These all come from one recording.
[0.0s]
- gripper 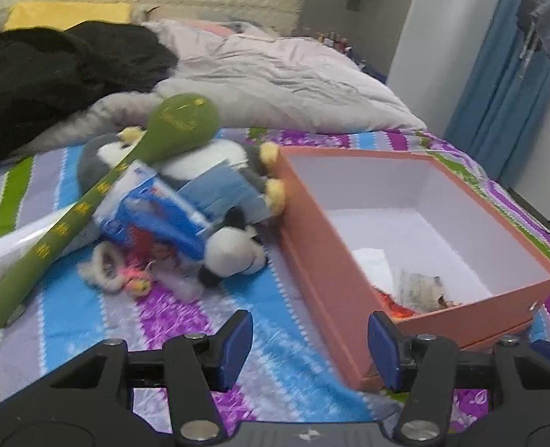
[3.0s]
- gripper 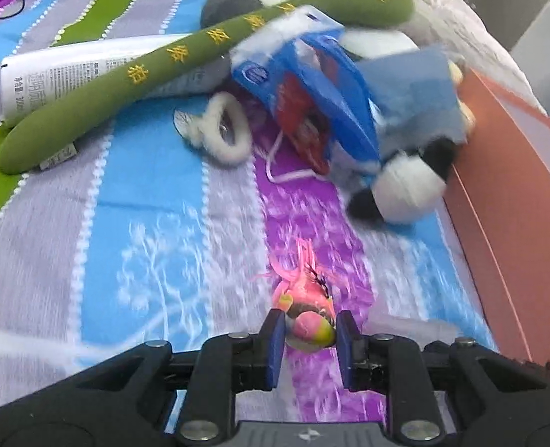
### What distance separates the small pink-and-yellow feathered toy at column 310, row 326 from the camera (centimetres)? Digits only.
14.2

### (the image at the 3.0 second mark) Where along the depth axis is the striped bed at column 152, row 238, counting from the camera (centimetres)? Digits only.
23.1

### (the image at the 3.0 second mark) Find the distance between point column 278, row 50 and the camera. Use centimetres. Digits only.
26.3

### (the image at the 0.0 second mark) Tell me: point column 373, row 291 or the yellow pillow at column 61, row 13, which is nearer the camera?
point column 373, row 291

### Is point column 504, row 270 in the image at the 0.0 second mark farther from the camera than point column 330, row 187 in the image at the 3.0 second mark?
Yes

